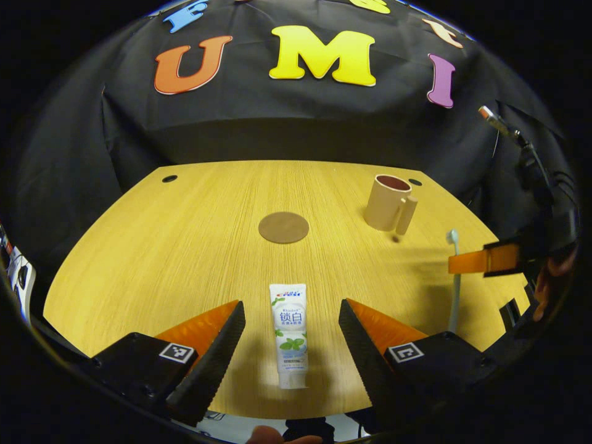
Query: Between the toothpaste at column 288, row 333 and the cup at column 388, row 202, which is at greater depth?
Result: cup
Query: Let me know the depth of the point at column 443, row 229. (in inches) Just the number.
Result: 14.0
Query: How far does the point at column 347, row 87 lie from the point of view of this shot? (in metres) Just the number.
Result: 0.481
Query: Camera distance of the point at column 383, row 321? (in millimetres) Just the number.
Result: 100
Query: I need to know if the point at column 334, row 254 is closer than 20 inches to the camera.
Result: yes
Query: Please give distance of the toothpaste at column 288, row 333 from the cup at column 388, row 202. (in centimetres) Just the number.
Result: 27.4
